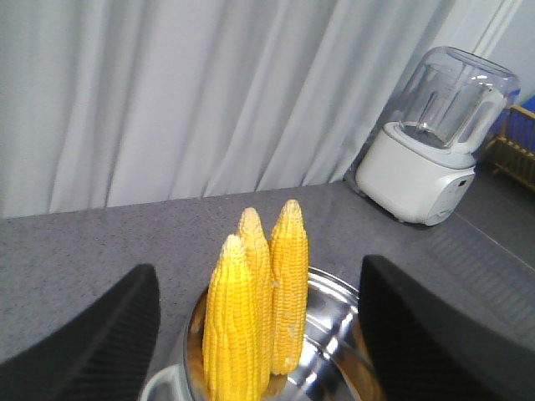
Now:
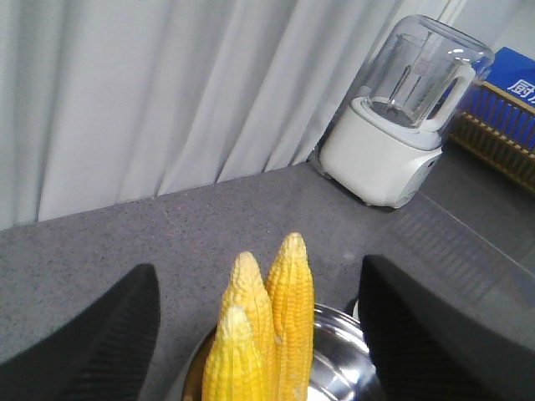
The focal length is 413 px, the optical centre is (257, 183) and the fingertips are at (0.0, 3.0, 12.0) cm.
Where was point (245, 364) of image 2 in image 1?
[237, 275]
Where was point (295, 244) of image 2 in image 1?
[292, 207]
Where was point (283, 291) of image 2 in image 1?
[281, 244]
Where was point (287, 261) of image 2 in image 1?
[285, 220]
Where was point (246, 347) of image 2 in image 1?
[239, 263]
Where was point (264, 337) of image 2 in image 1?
[260, 272]
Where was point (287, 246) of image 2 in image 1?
[286, 209]
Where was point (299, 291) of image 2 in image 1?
[294, 244]
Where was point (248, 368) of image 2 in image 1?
[240, 278]
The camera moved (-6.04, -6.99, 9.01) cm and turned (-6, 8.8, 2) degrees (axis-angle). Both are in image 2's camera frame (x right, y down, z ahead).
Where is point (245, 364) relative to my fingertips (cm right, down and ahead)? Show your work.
Same point in image 1: (237, 275)
Lens distortion: small
Without the rotation = (237, 275) rotated by (6, -8.8, -2) degrees = (176, 233)
Disparity in y = 233 − 364 = -131 px
Pixels from centre = 233 − 183 = 50 px
Depth = (focal length × move down − pixels from centre × move ahead) / disparity = (413 × (-6.99) − 50 × 9.01) / (-131) = (-2886.87 − 450.5) / (-131) = -3337.37 / (-131) = 25.5 cm
Right of the camera = (x − centre x) × depth / focal length = (245 − 257) × 25.5 / 413 = -0.7 cm
Down from the camera = (y − centre y) × depth / focal length = (364 − 183) × 25.5 / 413 = 11.2 cm
From the fingertips = (right, down, depth) − fingertips = (-0.7, 11.2, 25.5) − (0.0, 3.0, 12.0) = (-0.7, 8.2, 13.5) cm
Between the fingers? no
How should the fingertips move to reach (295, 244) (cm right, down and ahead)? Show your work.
Same point in image 1: (292, 207)
Lens distortion: small
Without the rotation = (292, 207) rotated by (6, -8.8, -2) degrees = (228, 164)
Disparity in y = 164 − 244 = -80 px
Pixels from centre = 164 − 183 = -19 px
Depth = (focal length × move down − pixels from centre × move ahead) / disparity = (413 × (-6.99) − (-19) × 9.01) / (-80) = (-2886.87 − (-171.19)) / (-80) = -2715.68 / (-80) = 33.9 cm
Right of the camera = (x − centre x) × depth / focal length = (295 − 257) × 33.9 / 413 = 3.1 cm
Down from the camera = (y − centre y) × depth / focal length = (244 − 183) × 33.9 / 413 = 5.0 cm
From the fingertips = (right, down, depth) − fingertips = (3.1, 5.0, 33.9) − (0.0, 3.0, 12.0) = (3.1, 2.0, 21.9) cm
Between the fingers? no
